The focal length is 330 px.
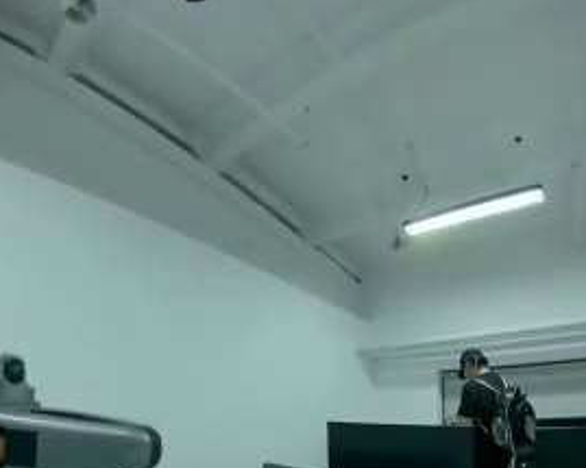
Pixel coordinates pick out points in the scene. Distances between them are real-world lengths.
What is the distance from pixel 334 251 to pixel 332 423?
3148mm

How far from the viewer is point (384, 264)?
4.715 metres

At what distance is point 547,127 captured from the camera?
8.341ft

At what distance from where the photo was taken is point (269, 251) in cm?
334.7

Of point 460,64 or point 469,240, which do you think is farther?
point 469,240

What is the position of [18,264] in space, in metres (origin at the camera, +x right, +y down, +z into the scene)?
(-1.537, 0.072, 1.540)

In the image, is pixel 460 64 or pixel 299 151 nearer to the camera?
pixel 460 64

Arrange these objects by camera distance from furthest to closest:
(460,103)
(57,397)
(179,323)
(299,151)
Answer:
(299,151) → (460,103) → (179,323) → (57,397)

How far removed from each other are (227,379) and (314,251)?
2063mm

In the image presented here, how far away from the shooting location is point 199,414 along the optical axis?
201.4 cm

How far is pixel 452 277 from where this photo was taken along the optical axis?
400.2cm

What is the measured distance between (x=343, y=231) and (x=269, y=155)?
116.0 centimetres

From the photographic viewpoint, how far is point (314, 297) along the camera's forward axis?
366.7 centimetres

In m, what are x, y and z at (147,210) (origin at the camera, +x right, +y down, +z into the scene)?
(-1.075, -0.216, 2.391)

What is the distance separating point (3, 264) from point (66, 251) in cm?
38.7

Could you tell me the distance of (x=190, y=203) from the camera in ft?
9.092

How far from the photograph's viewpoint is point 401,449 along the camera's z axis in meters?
1.065

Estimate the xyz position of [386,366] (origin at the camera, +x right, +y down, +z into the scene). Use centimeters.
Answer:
(131.2, 175.2, 414.8)

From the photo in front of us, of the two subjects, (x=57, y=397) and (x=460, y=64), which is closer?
(x=57, y=397)

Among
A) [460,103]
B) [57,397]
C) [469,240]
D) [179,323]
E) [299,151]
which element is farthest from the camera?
[469,240]

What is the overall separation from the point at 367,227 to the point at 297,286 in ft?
3.220

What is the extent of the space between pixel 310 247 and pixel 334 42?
223.2cm

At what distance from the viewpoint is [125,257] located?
2093mm
